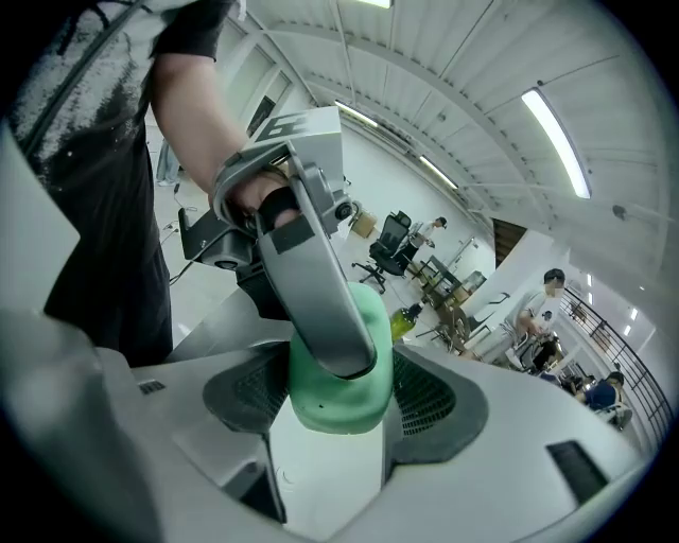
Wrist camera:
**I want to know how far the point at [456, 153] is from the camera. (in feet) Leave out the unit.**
8.2

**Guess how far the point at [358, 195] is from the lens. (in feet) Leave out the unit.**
15.5

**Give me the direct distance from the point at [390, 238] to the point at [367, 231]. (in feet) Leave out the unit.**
6.5

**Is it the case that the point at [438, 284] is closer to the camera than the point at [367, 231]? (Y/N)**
Y

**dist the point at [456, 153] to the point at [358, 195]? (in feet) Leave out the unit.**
9.6

